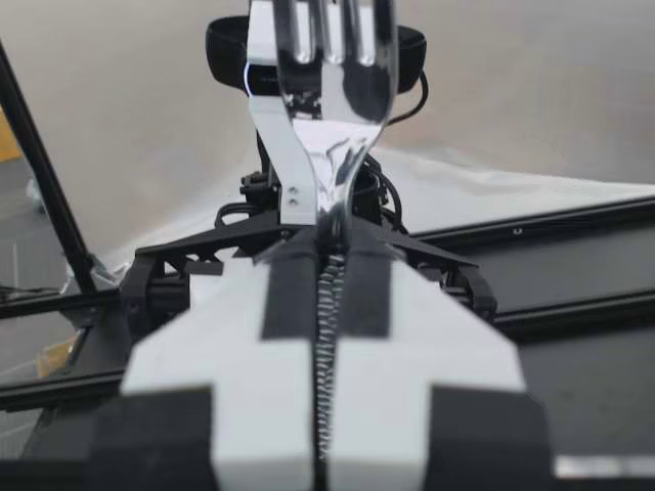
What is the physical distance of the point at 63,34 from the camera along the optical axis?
2.169ft

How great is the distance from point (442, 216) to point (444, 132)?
13.1 cm

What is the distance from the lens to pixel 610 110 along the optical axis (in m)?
0.737

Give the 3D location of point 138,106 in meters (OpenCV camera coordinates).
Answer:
(-0.206, -0.164, 0.724)

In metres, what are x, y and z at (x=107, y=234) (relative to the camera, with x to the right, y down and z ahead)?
(-0.259, -0.024, 0.779)

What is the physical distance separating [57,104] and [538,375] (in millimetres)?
550

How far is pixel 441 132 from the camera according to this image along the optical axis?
2.780 feet

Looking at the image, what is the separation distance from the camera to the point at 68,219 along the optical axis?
74.0cm

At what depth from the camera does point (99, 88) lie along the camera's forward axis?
0.699 m

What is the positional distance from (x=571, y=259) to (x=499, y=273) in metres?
0.076

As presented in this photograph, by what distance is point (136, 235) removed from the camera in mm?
794

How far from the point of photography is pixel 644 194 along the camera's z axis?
727mm

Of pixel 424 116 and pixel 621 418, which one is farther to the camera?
pixel 424 116

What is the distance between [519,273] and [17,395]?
513 millimetres

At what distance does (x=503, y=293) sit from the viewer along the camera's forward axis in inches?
25.31

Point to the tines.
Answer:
[328, 62]
